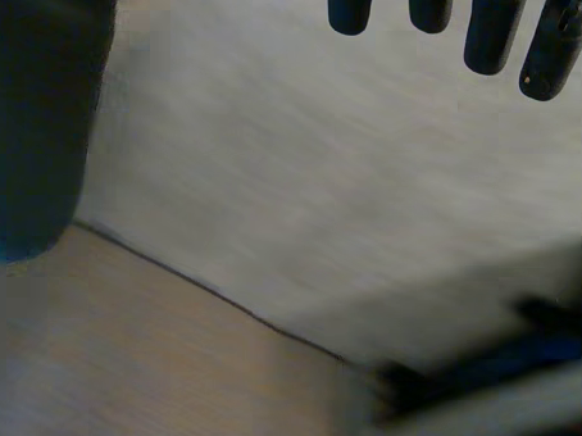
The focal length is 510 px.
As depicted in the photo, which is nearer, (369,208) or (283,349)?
(369,208)

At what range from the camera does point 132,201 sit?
3.442 ft

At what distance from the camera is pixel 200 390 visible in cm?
107.5

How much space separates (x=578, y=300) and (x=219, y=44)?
1028mm

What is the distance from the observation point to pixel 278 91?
2.723 ft

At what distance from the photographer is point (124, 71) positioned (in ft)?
2.712

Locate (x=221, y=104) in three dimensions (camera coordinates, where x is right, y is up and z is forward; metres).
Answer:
(-0.116, 0.191, 0.858)

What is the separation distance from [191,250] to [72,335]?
300 mm

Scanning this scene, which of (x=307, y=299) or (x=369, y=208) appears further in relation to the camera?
(x=307, y=299)

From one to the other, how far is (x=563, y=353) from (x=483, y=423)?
24.2cm

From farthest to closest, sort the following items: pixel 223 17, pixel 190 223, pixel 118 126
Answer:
pixel 190 223, pixel 118 126, pixel 223 17

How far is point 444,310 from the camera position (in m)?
1.257

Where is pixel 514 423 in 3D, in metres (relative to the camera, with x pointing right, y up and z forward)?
(0.476, -0.439, 1.042)

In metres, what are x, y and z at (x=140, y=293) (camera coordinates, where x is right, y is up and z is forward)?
(-0.310, -0.155, 1.076)

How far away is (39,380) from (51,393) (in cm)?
3.1

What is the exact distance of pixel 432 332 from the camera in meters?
1.337

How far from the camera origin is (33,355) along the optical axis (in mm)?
897

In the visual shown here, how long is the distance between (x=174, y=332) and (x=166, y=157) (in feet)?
1.247

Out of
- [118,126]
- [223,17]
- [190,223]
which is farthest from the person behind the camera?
[190,223]

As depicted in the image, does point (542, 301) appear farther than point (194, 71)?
Yes

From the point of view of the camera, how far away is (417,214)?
1014 millimetres

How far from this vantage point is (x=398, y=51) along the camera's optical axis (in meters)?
0.760

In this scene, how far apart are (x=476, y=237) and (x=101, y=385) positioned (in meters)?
0.790
